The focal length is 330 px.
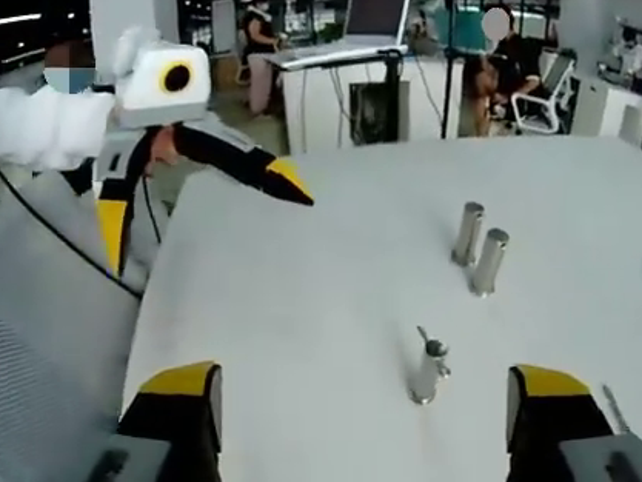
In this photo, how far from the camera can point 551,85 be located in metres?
1.67

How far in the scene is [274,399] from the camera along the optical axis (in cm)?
21.6

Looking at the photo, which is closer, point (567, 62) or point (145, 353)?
point (145, 353)

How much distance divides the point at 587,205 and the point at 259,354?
499 mm

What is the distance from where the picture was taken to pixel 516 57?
168.1 centimetres

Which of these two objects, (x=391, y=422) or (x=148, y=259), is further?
(x=148, y=259)

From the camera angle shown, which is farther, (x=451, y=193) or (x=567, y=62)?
(x=567, y=62)

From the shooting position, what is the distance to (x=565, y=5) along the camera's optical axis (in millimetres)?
3171

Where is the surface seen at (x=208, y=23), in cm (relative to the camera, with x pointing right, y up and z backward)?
(-177.6, 323.3, -395.0)

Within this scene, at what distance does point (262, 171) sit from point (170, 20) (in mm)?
4824

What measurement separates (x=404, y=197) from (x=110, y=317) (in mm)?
383

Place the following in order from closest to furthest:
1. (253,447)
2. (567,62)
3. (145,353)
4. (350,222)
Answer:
(253,447), (145,353), (350,222), (567,62)

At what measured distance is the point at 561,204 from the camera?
389 mm

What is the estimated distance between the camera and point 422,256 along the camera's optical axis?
0.33 metres

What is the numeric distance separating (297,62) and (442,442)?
2.006ft

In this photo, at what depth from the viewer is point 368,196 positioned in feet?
1.43

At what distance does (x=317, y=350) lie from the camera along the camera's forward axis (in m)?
0.25

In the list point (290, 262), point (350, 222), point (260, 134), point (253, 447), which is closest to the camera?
point (253, 447)

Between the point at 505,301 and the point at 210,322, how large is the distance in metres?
0.27

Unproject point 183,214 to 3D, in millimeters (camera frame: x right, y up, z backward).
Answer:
(-194, 35, -435)

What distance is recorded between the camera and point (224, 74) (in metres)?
4.35

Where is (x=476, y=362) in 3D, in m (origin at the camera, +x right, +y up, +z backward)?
(0.119, -0.096, -0.222)

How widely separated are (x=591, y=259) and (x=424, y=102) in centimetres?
193.3
